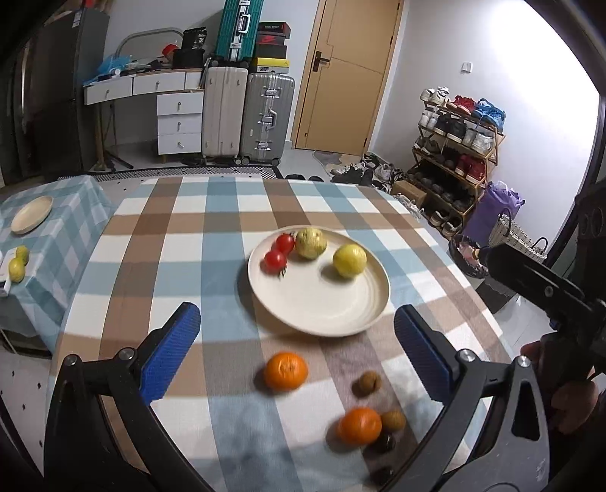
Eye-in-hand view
<question>Give me the range from the camera to point (452,309).</question>
<answer>36.6 cm</answer>
<question>Find the distance between point (268,99) and the camera.</question>
<answer>170.5 cm</answer>
<question>camera to point (225,100) longer than camera to point (475,214)? Yes or no?</question>
<answer>yes</answer>
<question>Report the depth value at point (284,369).</question>
<answer>21.3 cm</answer>
